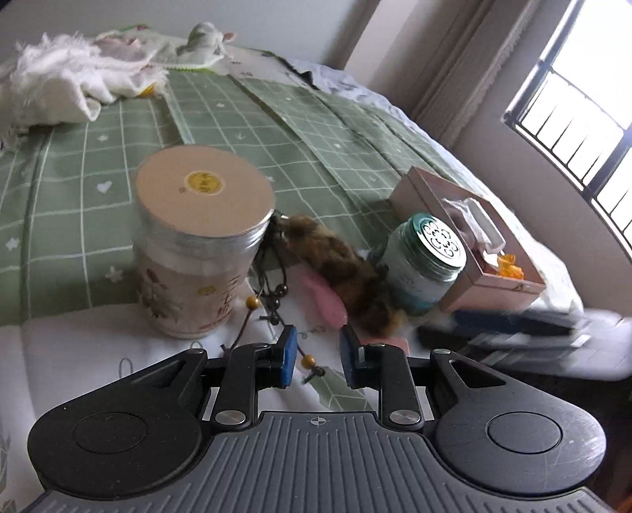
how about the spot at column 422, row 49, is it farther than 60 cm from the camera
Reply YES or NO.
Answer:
YES
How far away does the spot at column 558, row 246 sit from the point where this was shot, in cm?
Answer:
126.0 cm
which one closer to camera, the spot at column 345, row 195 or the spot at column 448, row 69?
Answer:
The spot at column 345, row 195
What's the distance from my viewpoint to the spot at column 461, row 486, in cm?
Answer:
3.7 cm
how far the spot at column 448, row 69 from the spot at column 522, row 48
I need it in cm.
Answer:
54.4 cm
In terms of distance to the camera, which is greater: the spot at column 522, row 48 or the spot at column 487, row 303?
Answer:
The spot at column 522, row 48
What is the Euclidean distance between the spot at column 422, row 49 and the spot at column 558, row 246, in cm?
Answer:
144.2 cm
